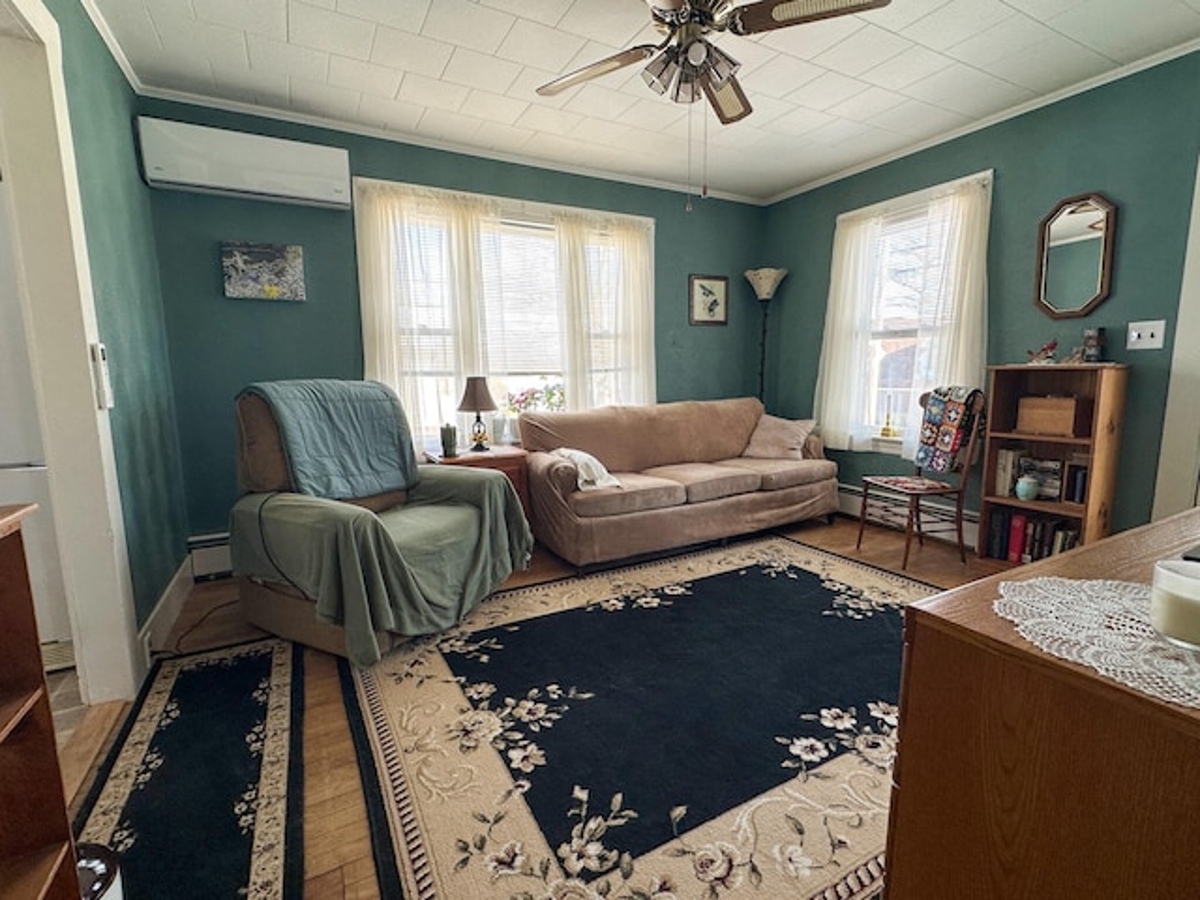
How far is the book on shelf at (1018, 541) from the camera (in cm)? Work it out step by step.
Edge pixels: (1019, 513), (1014, 563)
True size: about 27.9 cm
Apparent size = sqrt((1019 - 1014)^2 + (563 - 513)^2) = 50 px
Focal length: about 550 px
Depth = focal length * true size / apparent size = 550 * 27.9 / 50 = 306.9 cm
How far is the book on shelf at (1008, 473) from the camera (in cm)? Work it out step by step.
Edge pixels: (1010, 449), (1004, 497)
True size: about 27.8 cm
Apparent size = sqrt((1010 - 1004)^2 + (497 - 449)^2) = 48 px
Depth = focal length * true size / apparent size = 550 * 27.8 / 48 = 318.5 cm
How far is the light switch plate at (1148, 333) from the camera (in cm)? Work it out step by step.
Edge pixels: (1126, 334), (1165, 334)
True size: about 19.3 cm
Apparent size = 1165 - 1126 = 39 px
Depth = focal length * true size / apparent size = 550 * 19.3 / 39 = 272.2 cm
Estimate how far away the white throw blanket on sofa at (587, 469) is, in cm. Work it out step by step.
Edge pixels: (552, 451), (621, 486)
True size: about 45.2 cm
Apparent size = sqrt((621 - 552)^2 + (486 - 451)^2) = 77 px
Depth = focal length * true size / apparent size = 550 * 45.2 / 77 = 322.9 cm
